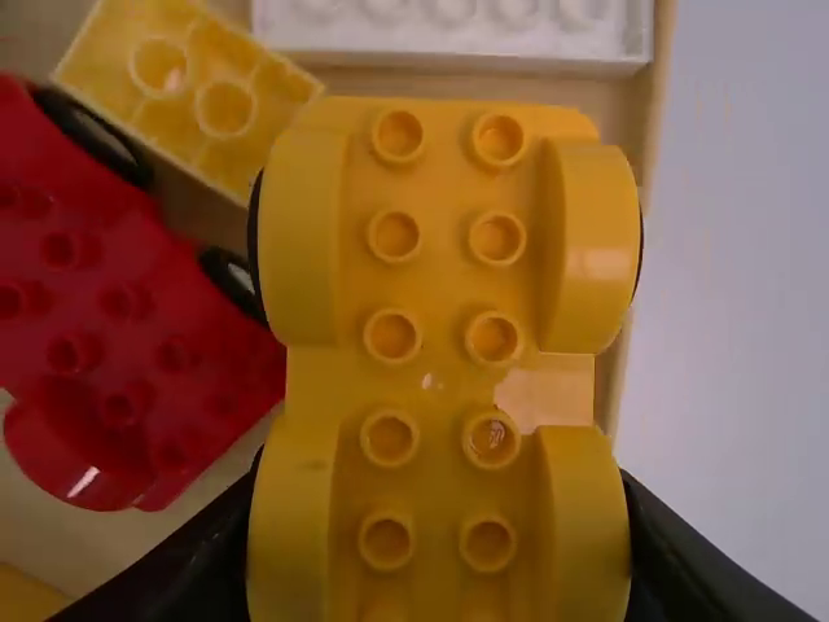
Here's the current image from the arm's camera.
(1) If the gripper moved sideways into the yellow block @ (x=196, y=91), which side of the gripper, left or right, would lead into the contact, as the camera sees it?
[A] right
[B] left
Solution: B
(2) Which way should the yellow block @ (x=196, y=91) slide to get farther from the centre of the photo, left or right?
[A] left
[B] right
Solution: A
